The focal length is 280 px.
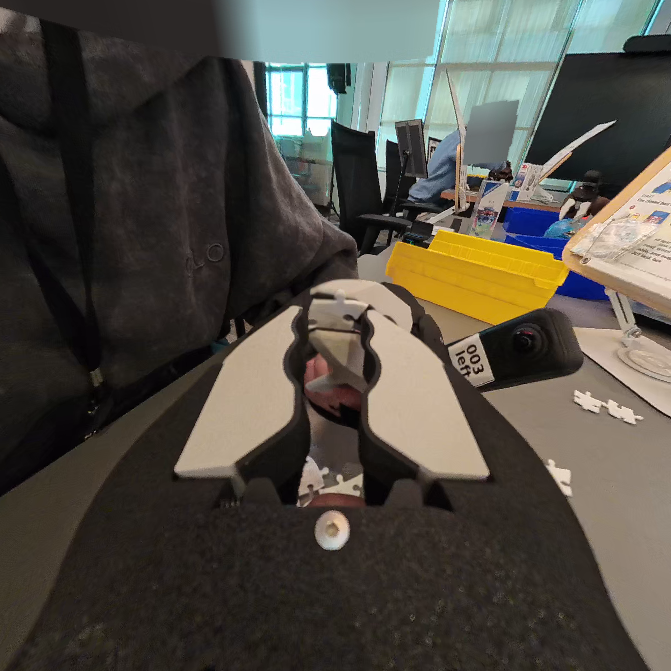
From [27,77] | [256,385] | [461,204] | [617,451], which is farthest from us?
[461,204]

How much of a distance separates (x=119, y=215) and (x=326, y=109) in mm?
5406

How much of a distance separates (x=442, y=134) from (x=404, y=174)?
3628mm

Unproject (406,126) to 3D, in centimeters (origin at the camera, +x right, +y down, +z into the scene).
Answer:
(41.6, -122.3, 164.5)

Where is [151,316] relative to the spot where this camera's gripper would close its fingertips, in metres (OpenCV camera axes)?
(-0.164, -0.006, 0.109)

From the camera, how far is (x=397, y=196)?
5.898ft

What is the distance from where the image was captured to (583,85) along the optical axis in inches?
102.44

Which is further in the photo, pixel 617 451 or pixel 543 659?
pixel 617 451

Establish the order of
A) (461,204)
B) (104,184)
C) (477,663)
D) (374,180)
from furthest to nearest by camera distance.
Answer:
(374,180) → (461,204) → (104,184) → (477,663)

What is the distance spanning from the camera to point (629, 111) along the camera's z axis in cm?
254.0

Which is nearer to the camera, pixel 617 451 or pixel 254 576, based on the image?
pixel 254 576

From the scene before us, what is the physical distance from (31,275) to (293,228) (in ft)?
0.758

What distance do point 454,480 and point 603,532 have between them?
278mm

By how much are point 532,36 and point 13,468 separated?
227.31 inches

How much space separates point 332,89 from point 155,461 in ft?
16.581

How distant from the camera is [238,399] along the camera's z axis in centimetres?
7.9

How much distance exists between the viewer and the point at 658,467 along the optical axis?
281mm

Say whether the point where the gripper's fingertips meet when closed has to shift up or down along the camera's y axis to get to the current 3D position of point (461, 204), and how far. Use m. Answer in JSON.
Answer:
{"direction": "up", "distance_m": 0.501}

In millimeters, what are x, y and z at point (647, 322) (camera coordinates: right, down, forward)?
(641, -26, 578)

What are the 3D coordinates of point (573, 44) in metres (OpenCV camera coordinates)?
(2.904, -3.548, 3.437)

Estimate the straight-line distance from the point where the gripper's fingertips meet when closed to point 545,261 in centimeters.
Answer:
63.2

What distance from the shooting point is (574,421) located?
0.326m

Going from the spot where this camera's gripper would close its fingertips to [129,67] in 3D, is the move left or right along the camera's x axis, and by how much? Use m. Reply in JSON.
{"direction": "left", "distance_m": 0.137}

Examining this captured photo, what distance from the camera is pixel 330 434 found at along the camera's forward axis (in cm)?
28.1

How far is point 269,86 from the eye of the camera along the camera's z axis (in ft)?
14.463

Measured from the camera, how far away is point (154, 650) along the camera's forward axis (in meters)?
0.037

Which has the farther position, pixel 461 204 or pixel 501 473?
pixel 461 204
